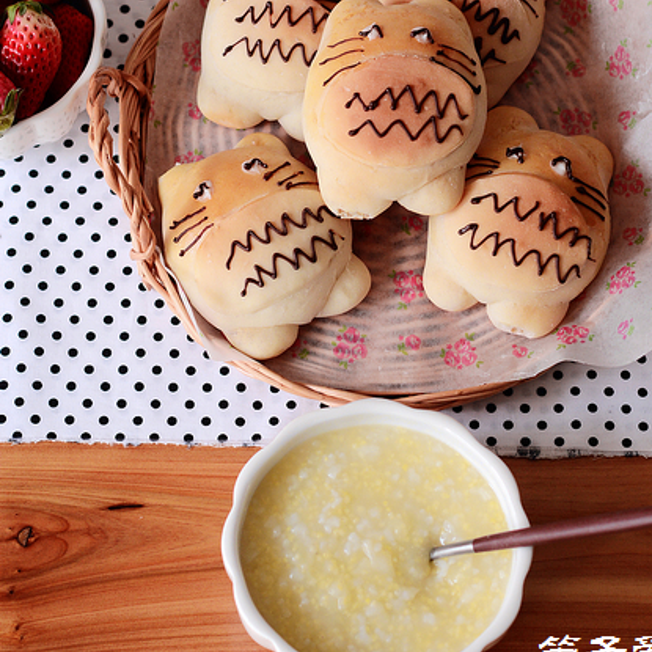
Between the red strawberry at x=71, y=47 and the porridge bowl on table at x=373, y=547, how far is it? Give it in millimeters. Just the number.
271
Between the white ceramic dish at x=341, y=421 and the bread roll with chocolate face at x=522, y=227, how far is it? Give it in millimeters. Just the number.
117
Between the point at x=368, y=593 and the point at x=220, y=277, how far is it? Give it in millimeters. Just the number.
149
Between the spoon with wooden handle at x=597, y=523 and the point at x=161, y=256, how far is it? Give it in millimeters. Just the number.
229
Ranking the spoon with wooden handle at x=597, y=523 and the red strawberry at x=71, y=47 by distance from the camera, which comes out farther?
red strawberry
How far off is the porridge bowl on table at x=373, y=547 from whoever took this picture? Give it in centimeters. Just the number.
52.1
